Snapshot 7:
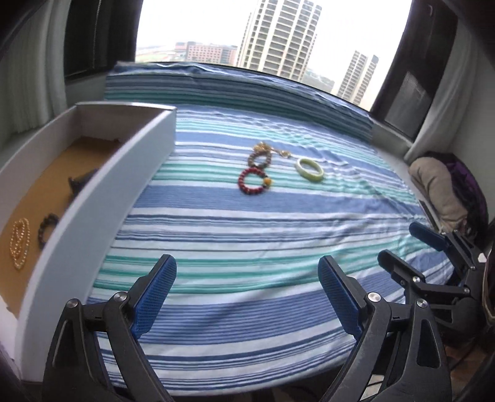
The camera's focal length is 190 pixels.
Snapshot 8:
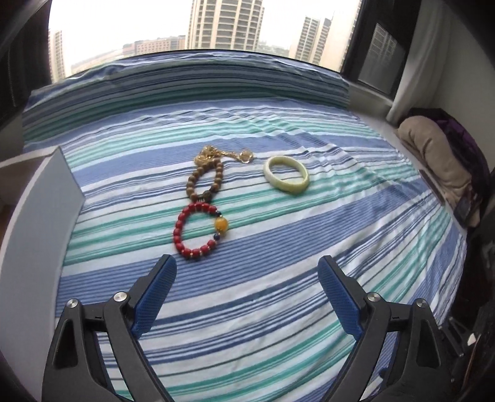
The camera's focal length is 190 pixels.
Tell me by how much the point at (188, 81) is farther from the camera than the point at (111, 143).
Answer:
roughly 12.1 centimeters
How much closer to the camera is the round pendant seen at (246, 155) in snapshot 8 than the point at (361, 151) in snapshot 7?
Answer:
35.2 centimeters
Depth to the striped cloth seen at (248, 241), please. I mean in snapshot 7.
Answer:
roughly 28.1 centimeters
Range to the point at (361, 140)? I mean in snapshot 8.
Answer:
roughly 47.1 centimeters
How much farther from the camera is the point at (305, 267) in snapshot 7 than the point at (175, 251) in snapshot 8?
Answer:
7.0 centimeters
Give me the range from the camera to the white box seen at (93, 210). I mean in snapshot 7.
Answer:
roughly 16.5 centimeters
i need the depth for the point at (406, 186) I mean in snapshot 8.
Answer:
roughly 37.3 centimeters
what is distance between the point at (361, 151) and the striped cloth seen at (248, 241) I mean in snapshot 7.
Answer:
roughly 67.4 centimeters
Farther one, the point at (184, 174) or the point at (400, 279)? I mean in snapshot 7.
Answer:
the point at (184, 174)
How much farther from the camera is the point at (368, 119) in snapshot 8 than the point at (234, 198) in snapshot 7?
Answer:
34.6 centimeters
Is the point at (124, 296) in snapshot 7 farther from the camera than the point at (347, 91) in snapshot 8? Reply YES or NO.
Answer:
NO
